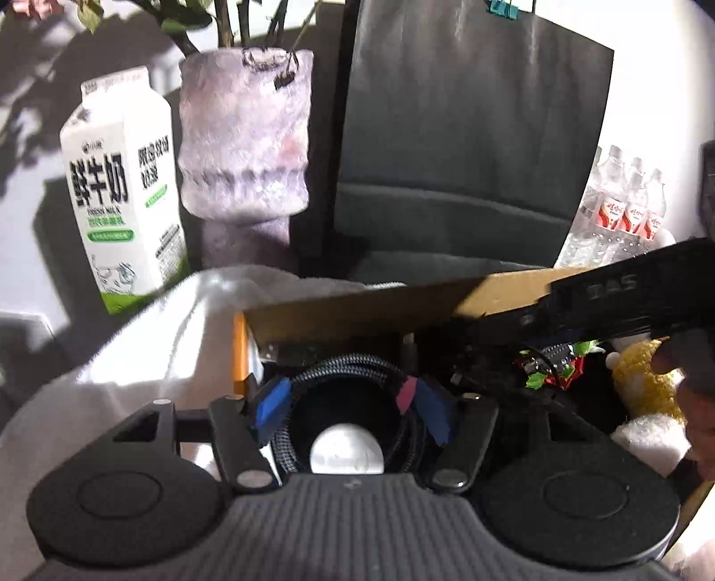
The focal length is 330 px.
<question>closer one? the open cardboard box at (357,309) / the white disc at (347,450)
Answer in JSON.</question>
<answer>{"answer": "white disc"}</answer>
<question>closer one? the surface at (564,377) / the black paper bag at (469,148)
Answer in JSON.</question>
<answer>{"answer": "surface at (564,377)"}</answer>
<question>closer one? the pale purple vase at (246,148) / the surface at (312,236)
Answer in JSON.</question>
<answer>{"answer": "pale purple vase at (246,148)"}</answer>
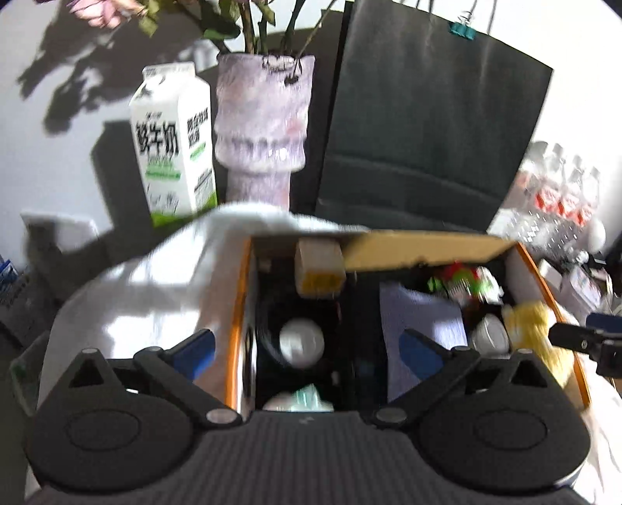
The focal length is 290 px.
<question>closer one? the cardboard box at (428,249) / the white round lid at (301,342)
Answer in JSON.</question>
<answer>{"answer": "white round lid"}</answer>
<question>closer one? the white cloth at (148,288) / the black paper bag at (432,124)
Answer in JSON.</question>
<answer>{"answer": "white cloth"}</answer>
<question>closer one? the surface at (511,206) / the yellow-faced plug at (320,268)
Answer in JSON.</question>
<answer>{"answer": "yellow-faced plug at (320,268)"}</answer>
